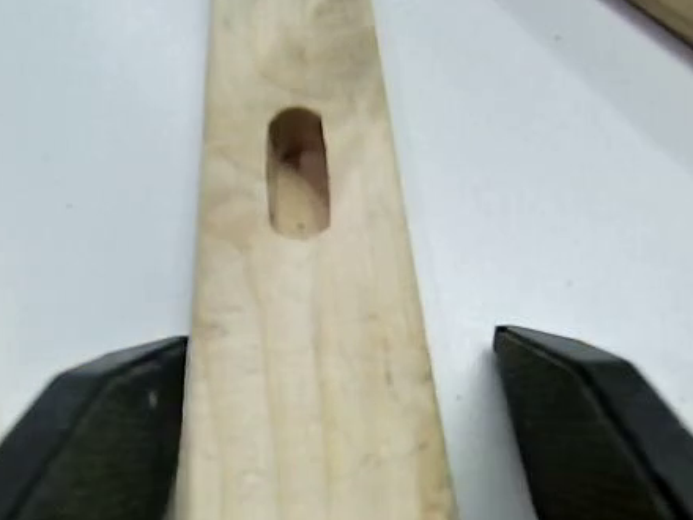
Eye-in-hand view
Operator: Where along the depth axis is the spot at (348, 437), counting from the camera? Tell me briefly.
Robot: The depth is 0.072 metres.
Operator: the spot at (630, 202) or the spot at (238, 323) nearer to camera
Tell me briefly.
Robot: It looks like the spot at (238, 323) is nearer.
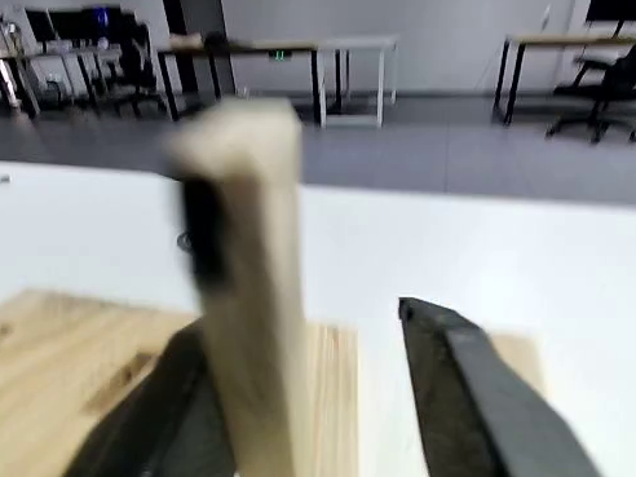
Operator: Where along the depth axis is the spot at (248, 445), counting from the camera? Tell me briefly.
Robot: The depth is 0.071 metres.
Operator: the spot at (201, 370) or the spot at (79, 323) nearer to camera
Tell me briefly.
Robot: It looks like the spot at (201, 370) is nearer.
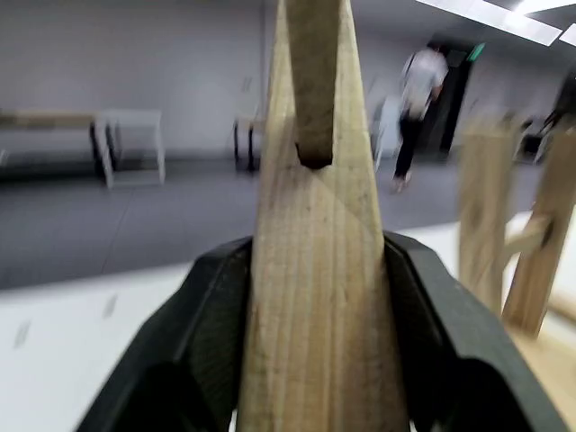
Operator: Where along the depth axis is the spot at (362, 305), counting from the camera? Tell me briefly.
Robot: The depth is 0.075 metres.
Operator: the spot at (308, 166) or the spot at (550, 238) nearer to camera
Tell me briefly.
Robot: It looks like the spot at (308, 166) is nearer.
